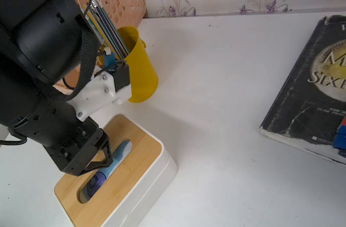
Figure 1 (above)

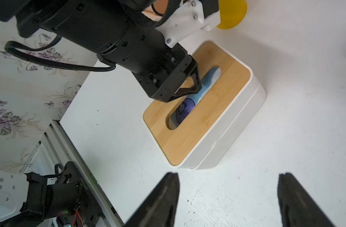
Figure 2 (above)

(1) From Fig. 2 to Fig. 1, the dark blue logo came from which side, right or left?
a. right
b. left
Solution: a
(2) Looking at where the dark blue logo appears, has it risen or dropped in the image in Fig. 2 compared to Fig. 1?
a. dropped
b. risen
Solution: b
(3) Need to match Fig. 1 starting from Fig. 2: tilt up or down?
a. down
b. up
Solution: b
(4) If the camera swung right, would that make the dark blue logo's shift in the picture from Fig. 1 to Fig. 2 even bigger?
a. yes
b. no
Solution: b
